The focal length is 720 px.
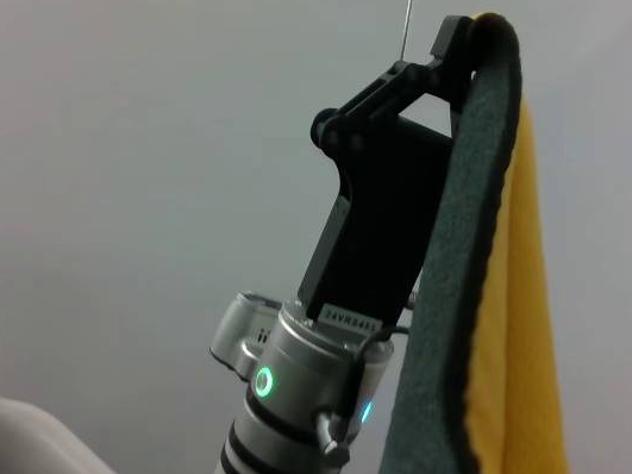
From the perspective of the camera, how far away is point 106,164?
2.147 ft

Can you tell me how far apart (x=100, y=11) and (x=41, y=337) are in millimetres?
298

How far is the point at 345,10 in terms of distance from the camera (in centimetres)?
71.6

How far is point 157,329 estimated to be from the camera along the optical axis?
0.64 meters

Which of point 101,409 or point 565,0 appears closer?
point 101,409

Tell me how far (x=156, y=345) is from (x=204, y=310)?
5.0 centimetres

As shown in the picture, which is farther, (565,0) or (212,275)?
(565,0)

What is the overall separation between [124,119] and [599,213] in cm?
46.9

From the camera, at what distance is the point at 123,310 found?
634 millimetres

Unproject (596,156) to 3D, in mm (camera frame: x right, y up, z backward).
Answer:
(287, 82, -732)

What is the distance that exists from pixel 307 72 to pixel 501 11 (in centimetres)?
21.6

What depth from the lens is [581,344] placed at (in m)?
0.69

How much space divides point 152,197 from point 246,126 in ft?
0.36

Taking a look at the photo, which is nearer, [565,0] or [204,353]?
[204,353]

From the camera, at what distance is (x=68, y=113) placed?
25.88 inches

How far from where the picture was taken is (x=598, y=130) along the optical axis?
737 mm

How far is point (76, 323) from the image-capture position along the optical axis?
0.63 m

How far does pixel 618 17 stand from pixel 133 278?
1.851 ft

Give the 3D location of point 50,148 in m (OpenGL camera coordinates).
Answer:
(-0.232, 0.078, -0.650)

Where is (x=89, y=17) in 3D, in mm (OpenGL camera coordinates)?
(-205, 200, -676)

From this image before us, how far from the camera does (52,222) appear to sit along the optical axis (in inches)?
25.17
